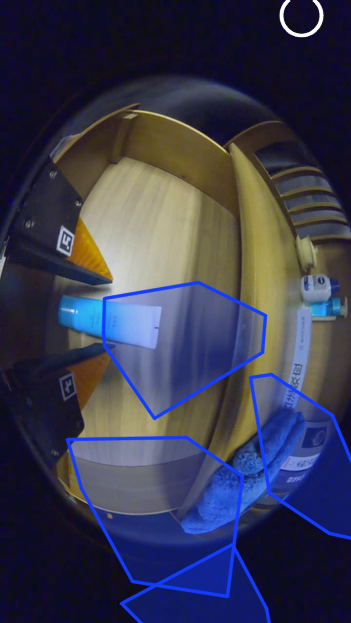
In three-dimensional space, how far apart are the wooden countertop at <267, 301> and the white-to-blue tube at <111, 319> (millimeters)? approx. 162 mm
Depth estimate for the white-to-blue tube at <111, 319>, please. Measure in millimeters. approx. 153 mm
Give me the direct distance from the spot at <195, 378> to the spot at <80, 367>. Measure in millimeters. approx. 181 mm
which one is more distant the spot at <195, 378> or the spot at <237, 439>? the spot at <195, 378>
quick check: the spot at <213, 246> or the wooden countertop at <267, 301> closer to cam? the wooden countertop at <267, 301>
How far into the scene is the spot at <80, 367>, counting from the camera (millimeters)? approx. 84 mm
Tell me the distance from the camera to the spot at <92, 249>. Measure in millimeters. approx. 101 mm
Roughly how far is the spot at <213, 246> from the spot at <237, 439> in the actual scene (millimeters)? approx. 259 mm
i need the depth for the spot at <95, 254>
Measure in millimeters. approx. 108 mm
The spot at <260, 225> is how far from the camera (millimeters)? approx. 101 mm
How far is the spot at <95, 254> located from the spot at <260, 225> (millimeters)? approx. 161 mm
